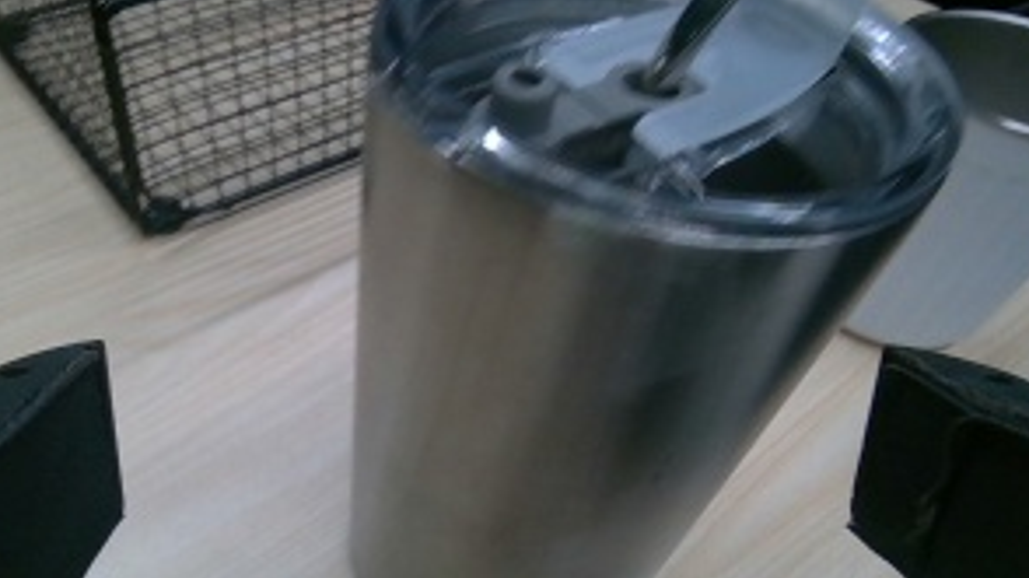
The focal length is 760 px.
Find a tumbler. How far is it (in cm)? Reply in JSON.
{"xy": [586, 299], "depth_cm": 10.3}
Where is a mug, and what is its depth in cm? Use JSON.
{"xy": [1006, 173], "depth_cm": 24.0}
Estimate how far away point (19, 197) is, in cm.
32.3
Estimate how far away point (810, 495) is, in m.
0.26
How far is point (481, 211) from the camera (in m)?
0.10
